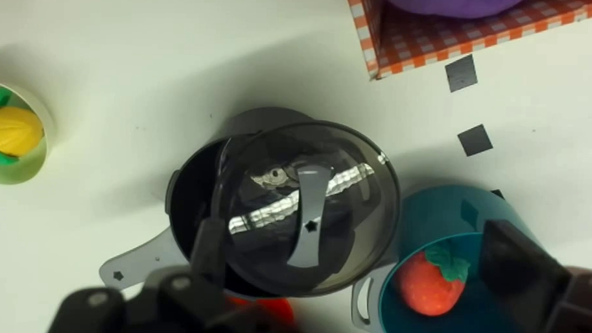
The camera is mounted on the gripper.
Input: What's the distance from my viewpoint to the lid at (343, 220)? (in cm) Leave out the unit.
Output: 28.0
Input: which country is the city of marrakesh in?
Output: marrakesh is in morocco.
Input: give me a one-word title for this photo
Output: cookware
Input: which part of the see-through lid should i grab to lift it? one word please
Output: handle
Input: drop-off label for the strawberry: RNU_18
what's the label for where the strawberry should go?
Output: it's RNU_18
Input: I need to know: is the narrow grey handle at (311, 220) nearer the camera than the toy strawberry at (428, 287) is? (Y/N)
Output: Y
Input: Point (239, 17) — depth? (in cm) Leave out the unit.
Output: 32.5
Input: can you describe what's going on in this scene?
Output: some toy-like kitchen items are sitting on a white surface, including a dark pan with a see-through lid and a teal pot with a strawberry in it. there's a pale green cup holding something yellow off to the left, and part of a checkered box at the top. dark gripper parts show along the bottom edge.
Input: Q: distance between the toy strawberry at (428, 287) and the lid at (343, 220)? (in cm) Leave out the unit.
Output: 10.2
